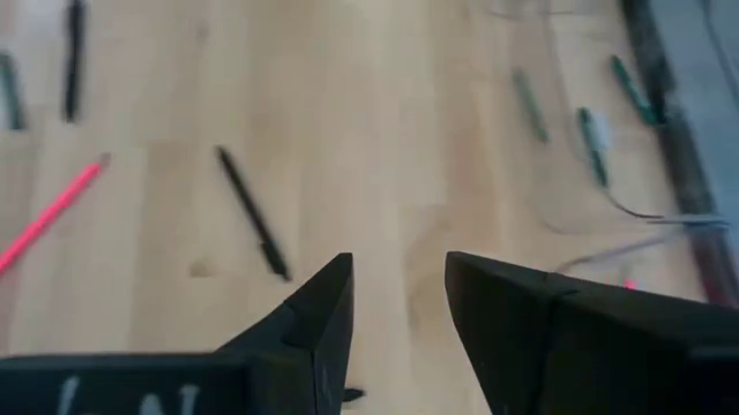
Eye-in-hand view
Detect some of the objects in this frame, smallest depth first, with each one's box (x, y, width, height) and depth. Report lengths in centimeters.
1. pink pencil: [0, 153, 110, 123]; 32.5 cm
2. black pen: [216, 146, 75, 135]; 33.7 cm
3. black pen: [65, 0, 22, 122]; 35.6 cm
4. green pen: [577, 107, 33, 82]; 39.8 cm
5. green pen: [514, 69, 34, 74]; 40.5 cm
6. green pen: [611, 55, 46, 71]; 40.7 cm

